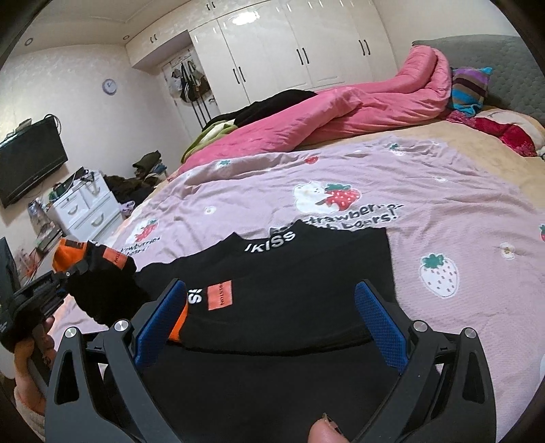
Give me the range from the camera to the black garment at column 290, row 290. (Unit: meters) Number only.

0.27

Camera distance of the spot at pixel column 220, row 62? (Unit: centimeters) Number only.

195

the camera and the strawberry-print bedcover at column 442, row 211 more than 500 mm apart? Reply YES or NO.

NO.

